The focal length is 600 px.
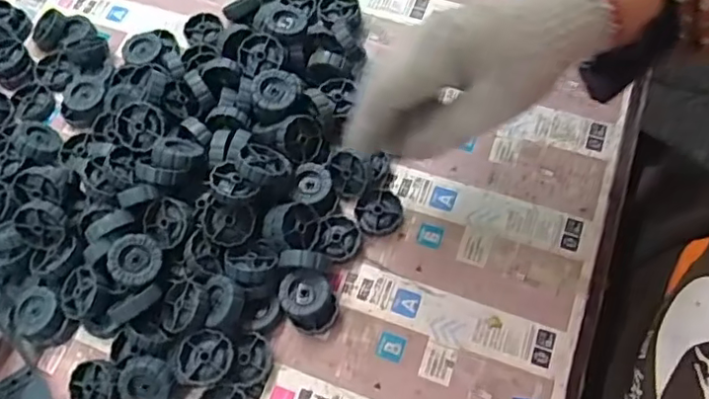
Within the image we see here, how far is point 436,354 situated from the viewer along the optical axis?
1.468 feet

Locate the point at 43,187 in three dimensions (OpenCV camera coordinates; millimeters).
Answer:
(-248, -10, 479)

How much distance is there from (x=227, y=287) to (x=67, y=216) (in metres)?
0.149

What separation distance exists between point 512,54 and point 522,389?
237 millimetres

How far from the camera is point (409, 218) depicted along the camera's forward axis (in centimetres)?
50.0

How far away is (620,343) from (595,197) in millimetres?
126

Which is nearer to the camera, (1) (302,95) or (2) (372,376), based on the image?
(2) (372,376)

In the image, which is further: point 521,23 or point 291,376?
point 291,376

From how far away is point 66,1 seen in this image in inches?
24.76

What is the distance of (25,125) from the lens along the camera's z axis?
532mm

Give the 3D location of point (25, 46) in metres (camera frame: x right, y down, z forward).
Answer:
(-0.324, -0.150, 0.591)

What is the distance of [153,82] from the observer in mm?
490

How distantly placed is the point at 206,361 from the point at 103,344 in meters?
0.094

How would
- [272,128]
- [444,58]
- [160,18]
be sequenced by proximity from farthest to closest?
1. [160,18]
2. [272,128]
3. [444,58]

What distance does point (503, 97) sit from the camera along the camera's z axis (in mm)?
358

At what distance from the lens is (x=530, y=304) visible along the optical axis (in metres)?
0.458

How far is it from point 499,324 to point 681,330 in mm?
125

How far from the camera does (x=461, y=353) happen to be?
445mm

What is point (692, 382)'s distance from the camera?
35.5 centimetres

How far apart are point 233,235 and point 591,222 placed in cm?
28.6

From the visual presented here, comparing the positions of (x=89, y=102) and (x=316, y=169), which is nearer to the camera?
(x=316, y=169)

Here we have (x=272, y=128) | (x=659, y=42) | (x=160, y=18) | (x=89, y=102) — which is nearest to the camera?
(x=659, y=42)

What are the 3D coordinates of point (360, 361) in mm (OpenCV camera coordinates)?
(5, 121, 448)
